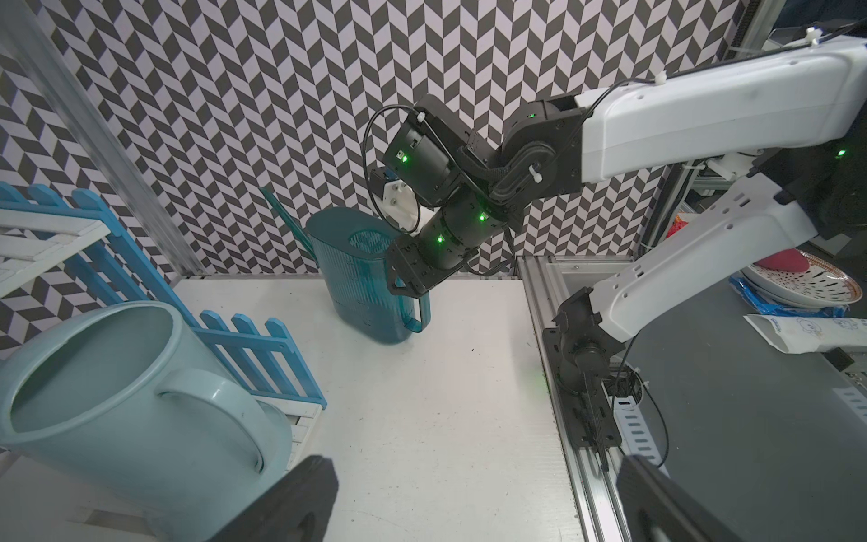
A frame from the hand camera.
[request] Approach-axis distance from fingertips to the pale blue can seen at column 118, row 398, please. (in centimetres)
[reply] 8.2 centimeters
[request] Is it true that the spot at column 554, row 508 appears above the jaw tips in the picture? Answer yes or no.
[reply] No
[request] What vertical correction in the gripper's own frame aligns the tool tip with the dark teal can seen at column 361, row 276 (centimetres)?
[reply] 9.9 centimeters down
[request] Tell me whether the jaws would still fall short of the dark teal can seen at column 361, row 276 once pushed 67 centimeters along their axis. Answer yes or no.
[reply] No
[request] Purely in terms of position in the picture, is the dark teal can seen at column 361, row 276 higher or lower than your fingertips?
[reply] Higher
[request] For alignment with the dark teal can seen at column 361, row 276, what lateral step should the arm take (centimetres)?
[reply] 12.5 centimeters left
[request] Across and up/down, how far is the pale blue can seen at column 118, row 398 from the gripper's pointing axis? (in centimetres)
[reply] 21.6 centimeters left, 6.3 centimeters down
